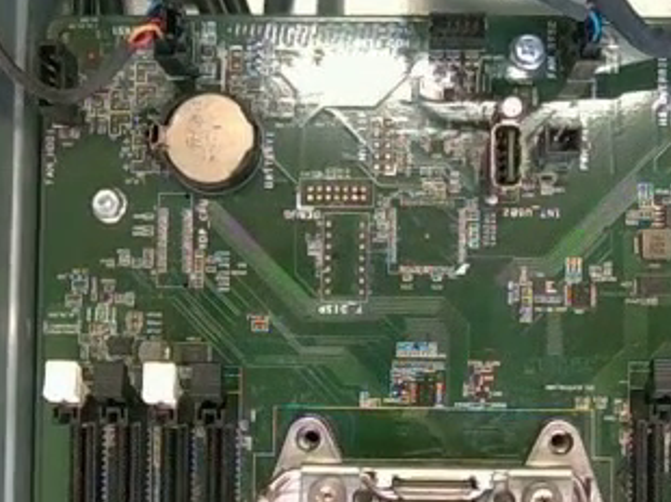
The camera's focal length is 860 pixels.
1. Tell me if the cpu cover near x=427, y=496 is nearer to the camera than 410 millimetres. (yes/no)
Yes.
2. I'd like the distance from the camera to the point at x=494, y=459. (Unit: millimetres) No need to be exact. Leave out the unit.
185
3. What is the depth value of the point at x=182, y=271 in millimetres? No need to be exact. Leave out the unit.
197
